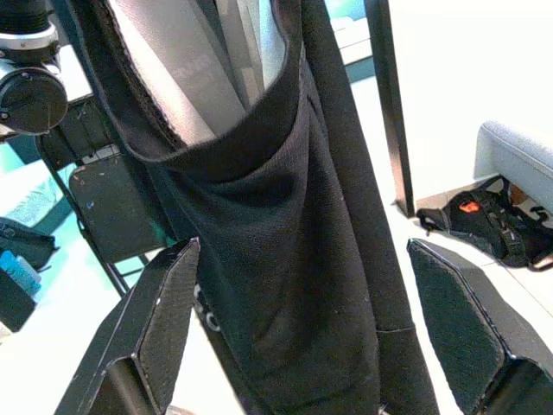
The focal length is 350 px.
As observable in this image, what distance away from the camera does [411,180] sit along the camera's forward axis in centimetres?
122.2

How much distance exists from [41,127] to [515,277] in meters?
1.159

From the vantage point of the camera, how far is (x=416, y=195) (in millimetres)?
1243

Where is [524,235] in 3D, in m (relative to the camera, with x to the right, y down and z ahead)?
(0.730, 0.088, 1.008)

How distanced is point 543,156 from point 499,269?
0.339 m

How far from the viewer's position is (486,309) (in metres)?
0.077

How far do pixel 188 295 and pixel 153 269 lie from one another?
14 millimetres

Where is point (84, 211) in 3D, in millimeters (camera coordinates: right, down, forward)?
(-631, 19, 1137)

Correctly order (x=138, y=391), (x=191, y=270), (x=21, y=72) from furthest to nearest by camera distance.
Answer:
(x=21, y=72) → (x=191, y=270) → (x=138, y=391)

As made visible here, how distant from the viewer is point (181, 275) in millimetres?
93

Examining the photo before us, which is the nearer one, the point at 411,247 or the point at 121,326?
the point at 121,326

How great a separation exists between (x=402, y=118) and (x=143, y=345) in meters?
1.210

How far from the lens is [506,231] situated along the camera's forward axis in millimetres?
1019

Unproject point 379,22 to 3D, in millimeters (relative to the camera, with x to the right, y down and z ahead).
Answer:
(314, -555, 1040)

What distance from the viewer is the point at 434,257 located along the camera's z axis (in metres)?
0.098

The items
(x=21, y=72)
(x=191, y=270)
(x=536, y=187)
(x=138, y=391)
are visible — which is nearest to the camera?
(x=138, y=391)

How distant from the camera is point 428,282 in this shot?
98mm

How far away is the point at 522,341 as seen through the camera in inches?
2.70

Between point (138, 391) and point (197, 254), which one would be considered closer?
point (138, 391)

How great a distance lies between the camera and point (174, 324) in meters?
0.085

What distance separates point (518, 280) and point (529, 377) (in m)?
1.131

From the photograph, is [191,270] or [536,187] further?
[536,187]

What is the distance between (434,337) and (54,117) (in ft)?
1.459
